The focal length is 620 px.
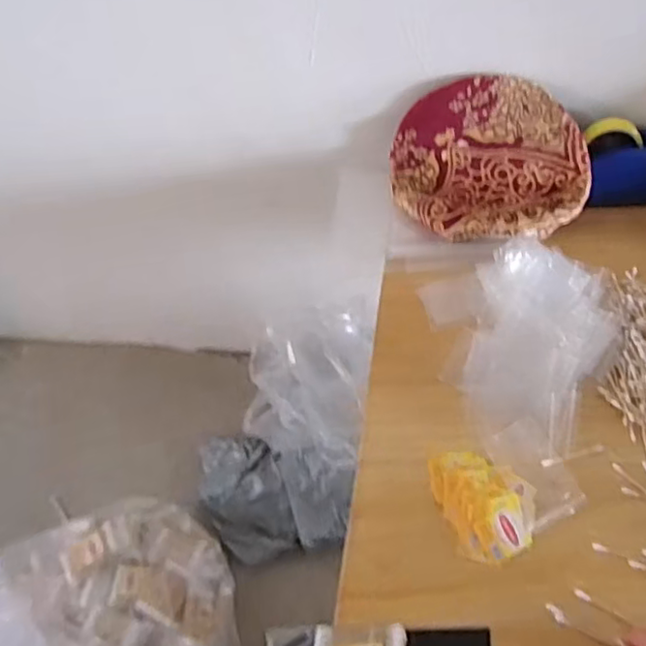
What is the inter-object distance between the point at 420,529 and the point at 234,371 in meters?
0.796

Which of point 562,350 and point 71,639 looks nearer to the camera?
point 562,350

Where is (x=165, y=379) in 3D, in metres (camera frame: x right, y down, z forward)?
(-0.301, 0.094, 1.388)

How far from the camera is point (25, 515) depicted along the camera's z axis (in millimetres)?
1276

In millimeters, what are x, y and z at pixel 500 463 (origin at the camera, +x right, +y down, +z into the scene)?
(186, 138, 653)

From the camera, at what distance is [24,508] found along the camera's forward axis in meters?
1.285

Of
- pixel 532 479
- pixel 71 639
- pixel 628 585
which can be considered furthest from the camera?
pixel 71 639

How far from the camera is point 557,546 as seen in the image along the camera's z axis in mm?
604

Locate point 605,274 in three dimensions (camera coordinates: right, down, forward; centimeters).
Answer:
(36.4, -6.1, 75.1)

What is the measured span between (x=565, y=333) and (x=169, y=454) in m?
0.850

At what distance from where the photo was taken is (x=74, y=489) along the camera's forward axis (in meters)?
1.299

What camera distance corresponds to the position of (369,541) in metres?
0.632

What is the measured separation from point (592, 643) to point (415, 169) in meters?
0.600

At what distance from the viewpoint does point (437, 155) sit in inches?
33.91

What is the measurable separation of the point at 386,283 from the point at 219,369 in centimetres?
64.1

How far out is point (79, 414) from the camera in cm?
137.0

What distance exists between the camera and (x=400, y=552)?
622 millimetres

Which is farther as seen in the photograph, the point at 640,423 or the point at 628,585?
the point at 640,423

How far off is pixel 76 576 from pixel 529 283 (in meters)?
0.774

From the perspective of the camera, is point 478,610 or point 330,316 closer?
point 478,610

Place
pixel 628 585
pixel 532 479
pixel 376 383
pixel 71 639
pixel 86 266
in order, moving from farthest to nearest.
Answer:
pixel 86 266 → pixel 71 639 → pixel 376 383 → pixel 532 479 → pixel 628 585

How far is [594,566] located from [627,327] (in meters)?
0.269

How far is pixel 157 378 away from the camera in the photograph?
1393 mm
